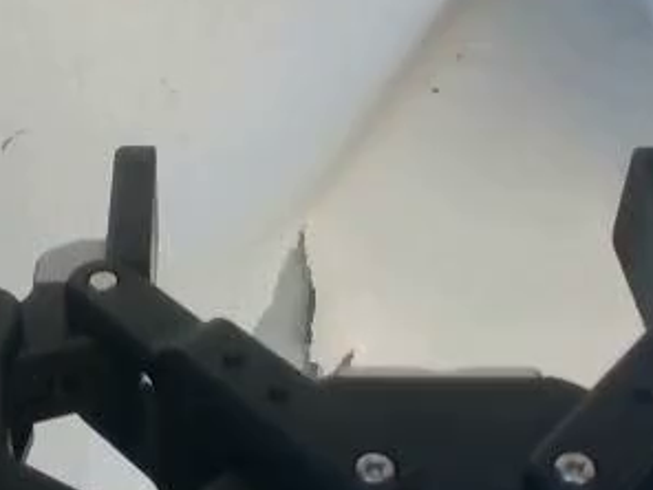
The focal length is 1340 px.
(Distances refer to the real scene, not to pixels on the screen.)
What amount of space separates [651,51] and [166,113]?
0.221 m

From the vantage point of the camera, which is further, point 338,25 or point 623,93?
point 623,93

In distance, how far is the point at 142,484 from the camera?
77.6 cm

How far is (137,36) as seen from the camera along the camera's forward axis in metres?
0.603

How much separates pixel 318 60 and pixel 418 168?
0.085m

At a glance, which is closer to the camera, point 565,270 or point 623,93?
point 623,93

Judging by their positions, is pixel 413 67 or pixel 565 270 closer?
pixel 413 67

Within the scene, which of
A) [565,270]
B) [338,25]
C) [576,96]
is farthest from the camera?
[565,270]

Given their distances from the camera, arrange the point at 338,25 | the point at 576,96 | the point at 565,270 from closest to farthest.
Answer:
the point at 338,25 → the point at 576,96 → the point at 565,270

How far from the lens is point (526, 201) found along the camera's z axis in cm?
68.8

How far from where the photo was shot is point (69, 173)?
2.125 feet

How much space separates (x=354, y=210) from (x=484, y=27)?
112mm

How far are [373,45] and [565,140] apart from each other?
118 millimetres

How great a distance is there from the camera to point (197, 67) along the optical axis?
0.615 metres

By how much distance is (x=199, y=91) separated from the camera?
2.046ft

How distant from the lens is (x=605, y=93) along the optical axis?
647 mm

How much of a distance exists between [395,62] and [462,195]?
101 millimetres

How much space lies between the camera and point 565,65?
2.084 ft

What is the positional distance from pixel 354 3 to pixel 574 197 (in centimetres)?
16.6

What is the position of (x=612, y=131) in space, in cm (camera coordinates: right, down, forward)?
(13.5, -5.3, 66.2)

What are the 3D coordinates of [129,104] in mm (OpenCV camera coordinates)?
(-92, -65, 625)

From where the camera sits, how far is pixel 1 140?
0.631 meters

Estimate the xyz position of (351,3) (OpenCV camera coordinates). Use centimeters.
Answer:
(1.0, -10.4, 59.6)
